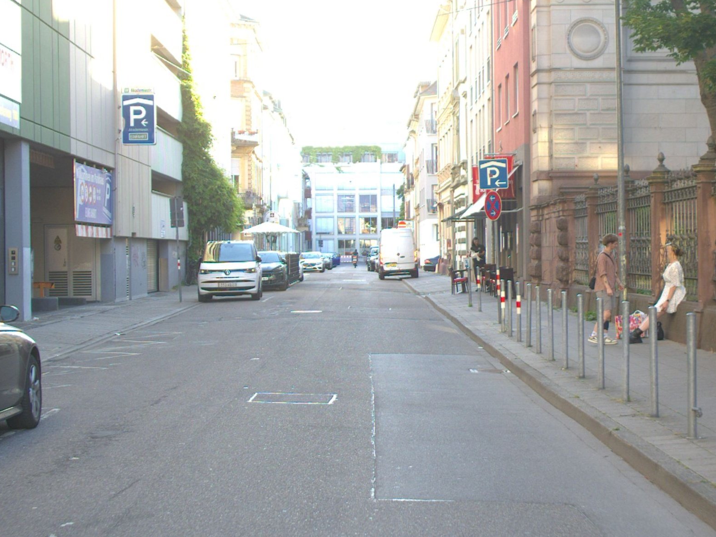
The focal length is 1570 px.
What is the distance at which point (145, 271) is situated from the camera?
50383 millimetres

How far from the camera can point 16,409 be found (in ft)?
42.3

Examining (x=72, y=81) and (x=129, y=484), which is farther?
(x=72, y=81)

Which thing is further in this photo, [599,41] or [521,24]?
[521,24]

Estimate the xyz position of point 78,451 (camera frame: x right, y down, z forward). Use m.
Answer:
(-2.20, 1.43, 12.39)

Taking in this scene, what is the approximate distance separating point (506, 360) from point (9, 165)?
14.7 m

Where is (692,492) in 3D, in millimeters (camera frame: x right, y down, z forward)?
(2132, 1420, 9971)

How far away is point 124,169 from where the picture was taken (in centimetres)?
4664

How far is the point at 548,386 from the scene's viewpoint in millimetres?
18250

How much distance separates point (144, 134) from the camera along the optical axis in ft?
154

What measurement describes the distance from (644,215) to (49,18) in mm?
15025

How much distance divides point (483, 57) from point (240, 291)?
65.7ft

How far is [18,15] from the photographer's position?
32212mm

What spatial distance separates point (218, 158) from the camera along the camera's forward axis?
2597 inches

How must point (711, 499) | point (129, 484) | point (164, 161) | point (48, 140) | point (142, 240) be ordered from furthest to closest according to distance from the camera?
1. point (164, 161)
2. point (142, 240)
3. point (48, 140)
4. point (129, 484)
5. point (711, 499)

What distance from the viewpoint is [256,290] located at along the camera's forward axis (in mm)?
48425

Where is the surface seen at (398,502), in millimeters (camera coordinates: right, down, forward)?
(250, 1444, 9768)

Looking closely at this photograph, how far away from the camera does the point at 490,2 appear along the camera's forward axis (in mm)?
59238

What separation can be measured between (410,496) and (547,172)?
105 ft

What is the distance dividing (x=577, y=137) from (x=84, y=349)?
17.3 meters

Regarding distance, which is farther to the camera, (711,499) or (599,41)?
(599,41)

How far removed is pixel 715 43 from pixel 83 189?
93.7 ft

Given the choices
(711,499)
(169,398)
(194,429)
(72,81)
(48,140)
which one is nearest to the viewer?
(711,499)
